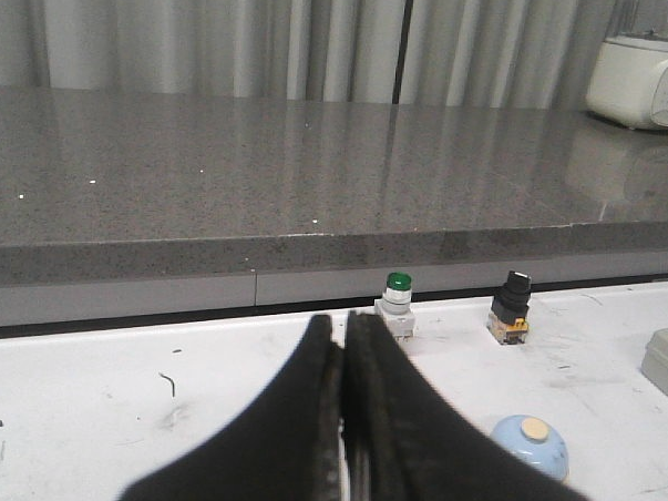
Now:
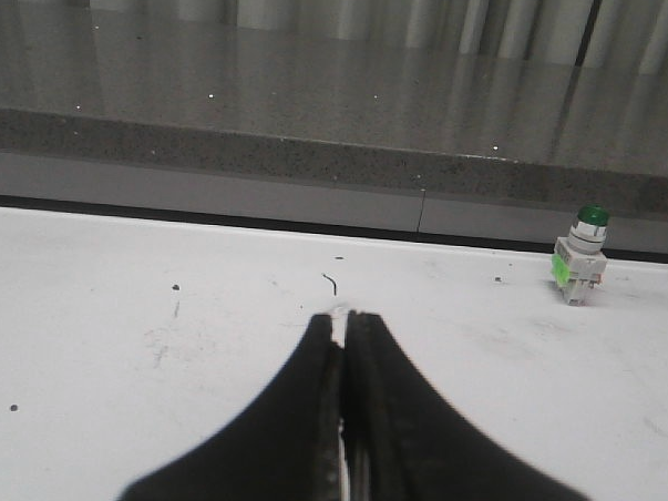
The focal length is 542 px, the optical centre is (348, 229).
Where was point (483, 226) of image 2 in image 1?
[314, 292]
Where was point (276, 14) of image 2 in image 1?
[93, 73]
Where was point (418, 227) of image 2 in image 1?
[255, 301]
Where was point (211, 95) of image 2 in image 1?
[20, 196]
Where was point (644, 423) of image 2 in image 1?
hidden
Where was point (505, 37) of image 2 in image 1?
[328, 81]
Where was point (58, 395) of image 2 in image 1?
out of view
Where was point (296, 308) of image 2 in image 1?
[133, 421]
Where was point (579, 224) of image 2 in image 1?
[388, 290]
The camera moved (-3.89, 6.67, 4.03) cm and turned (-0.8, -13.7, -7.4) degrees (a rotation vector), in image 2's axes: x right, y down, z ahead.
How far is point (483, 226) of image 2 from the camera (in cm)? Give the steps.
Same point in image 1: (314, 292)
Lens distortion: small
With the camera's turn undone = (314, 292) rotated by (0.8, 13.7, 7.4) degrees = (437, 289)
Disparity in y = 289 - 226 = 63 px
Pixels from centre = 289 - 229 = 60 px
Depth = (focal length × move down - pixels from centre × move ahead) / disparity = (542 × 6.67 - 60 × 4.03) / 63 = (3615.14 - 241.8) / 63 = 3373.34 / 63 = 53.5 cm
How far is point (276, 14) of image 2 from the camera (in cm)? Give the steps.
Same point in image 1: (93, 73)
Lens distortion: small
With the camera's turn undone = (93, 73) rotated by (0.8, 13.7, 7.4) degrees = (257, 55)
Disparity in y = 55 - 14 = 41 px
Pixels from centre = 55 - 229 = -174 px
Depth = (focal length × move down - pixels from centre × move ahead) / disparity = (542 × 6.67 - (-174) × 4.03) / 41 = (3615.14 - (-701.22)) / 41 = 4316.36 / 41 = 105.3 cm
